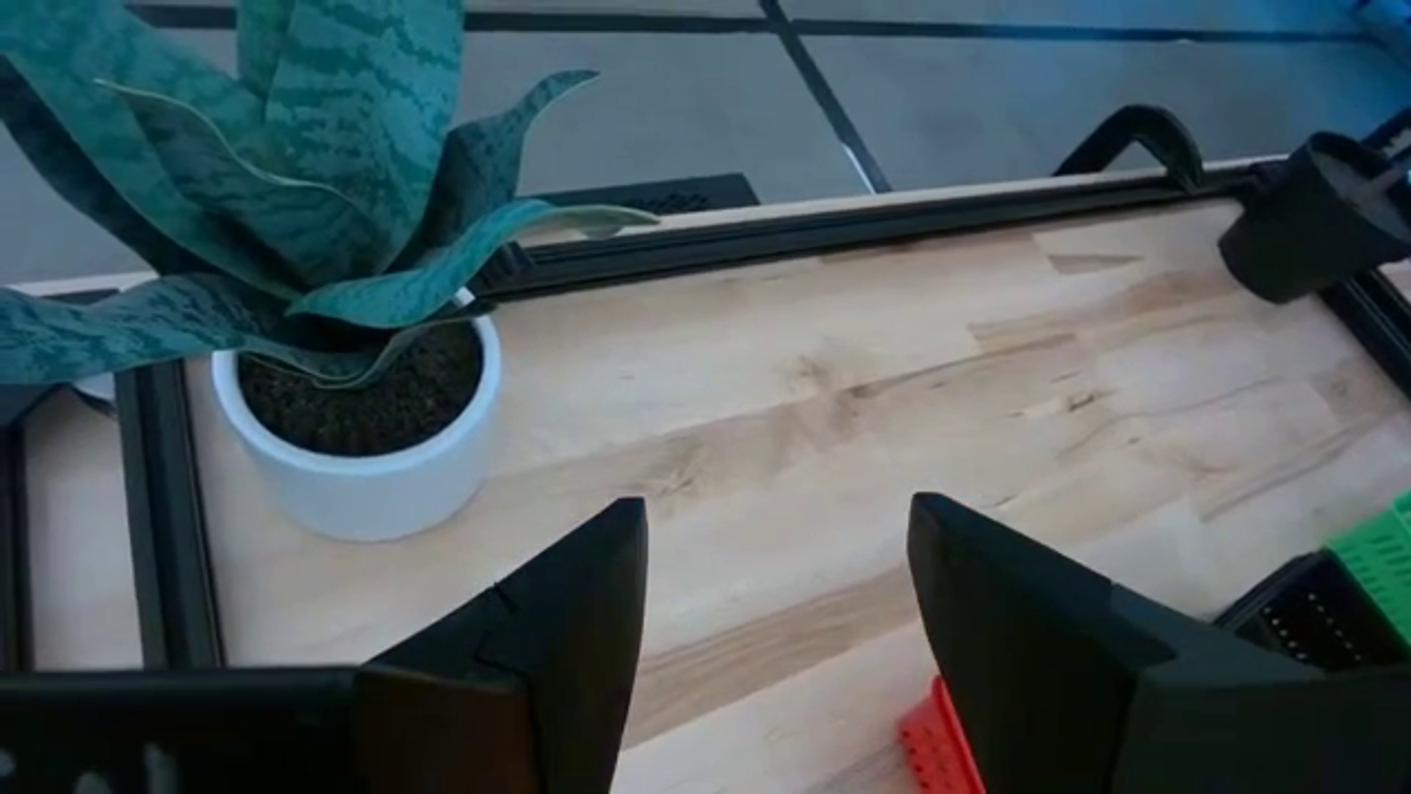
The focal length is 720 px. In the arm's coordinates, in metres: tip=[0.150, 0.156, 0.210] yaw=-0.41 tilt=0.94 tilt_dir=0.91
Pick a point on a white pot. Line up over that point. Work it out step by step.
White pot: at (362, 420)
Going straight down, the gripper lands at: (561, 724)
Offset right in the picture ≈ -0.091 m
Offset up in the picture ≈ 0.089 m
Picture right, in the arm's axes = (cos(yaw), sin(yaw)) = (cos(-0.41), sin(-0.41)) = (0.917, -0.399)
Picture up, in the arm's axes = (-sin(yaw), cos(yaw)) = (0.399, 0.917)
Move = offset right * picture right + offset up * picture up = -0.091 * (0.917, -0.399) + 0.089 * (0.399, 0.917) = (-0.048, 0.118) m
Target = tip + move = (0.150, 0.156) + (-0.048, 0.118) = (0.102, 0.274) m
Length of the move = sqrt((-0.048)^2 + 0.118^2) = 0.127 m
Already lined up (within 0.02 m)? 0.127 >= 0.02, so no
